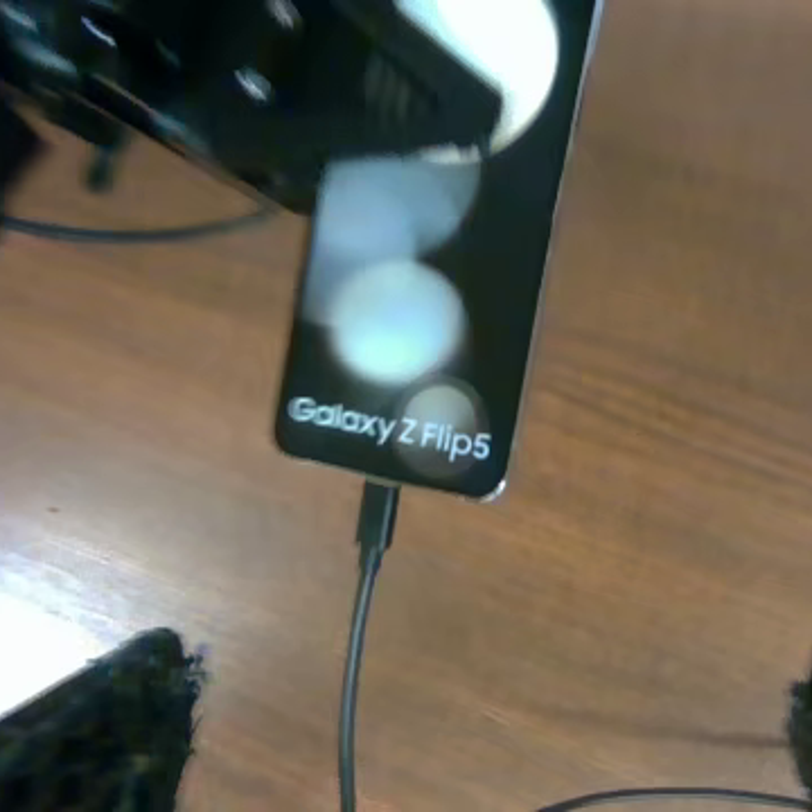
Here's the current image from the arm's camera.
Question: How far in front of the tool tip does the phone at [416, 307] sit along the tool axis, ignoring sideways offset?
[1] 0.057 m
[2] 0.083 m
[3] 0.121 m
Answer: [3]

